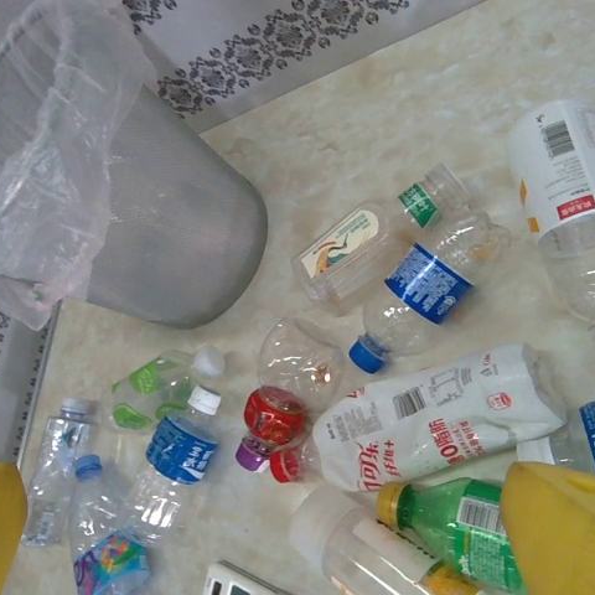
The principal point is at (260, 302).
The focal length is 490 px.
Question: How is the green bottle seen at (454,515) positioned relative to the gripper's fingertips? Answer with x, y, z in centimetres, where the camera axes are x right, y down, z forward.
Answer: (12.2, 9.9, 21.4)

